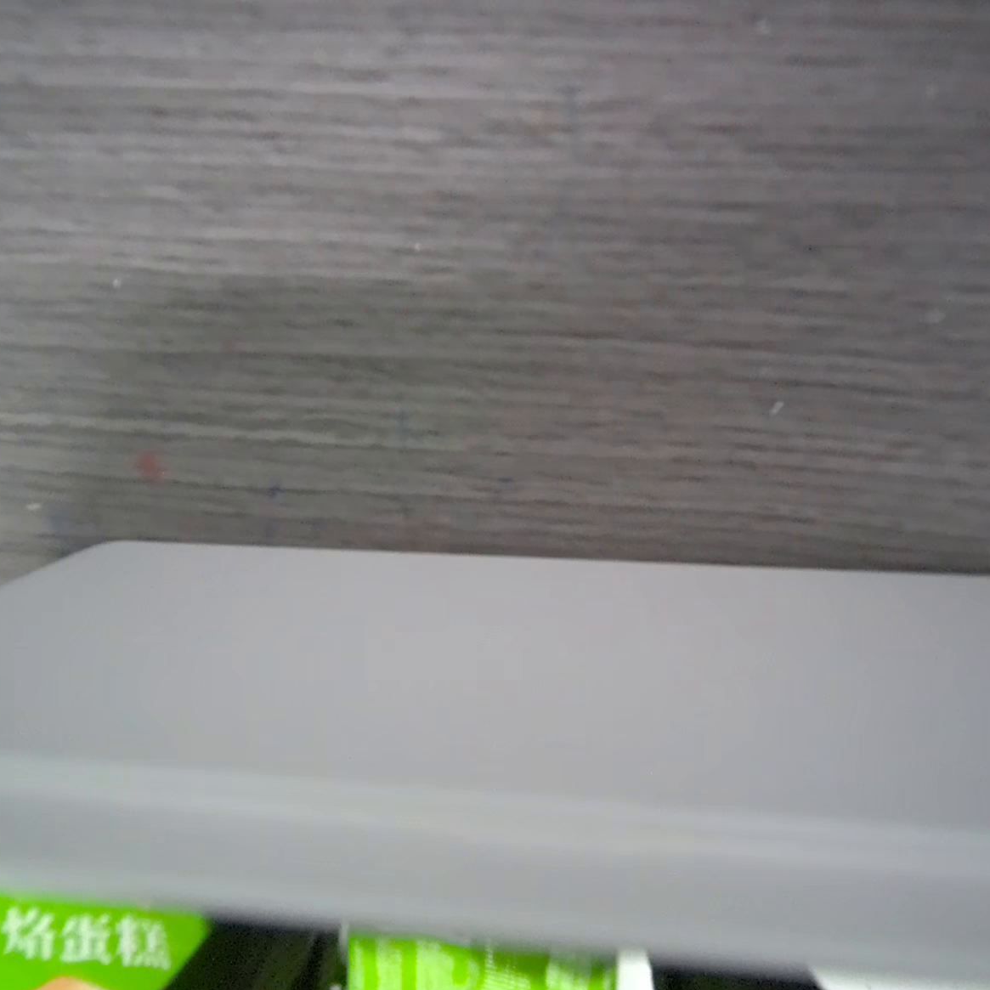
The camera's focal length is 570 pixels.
State the distance between the gripper fingertips and the green packet at (24,958). Answer in cm. -> 7
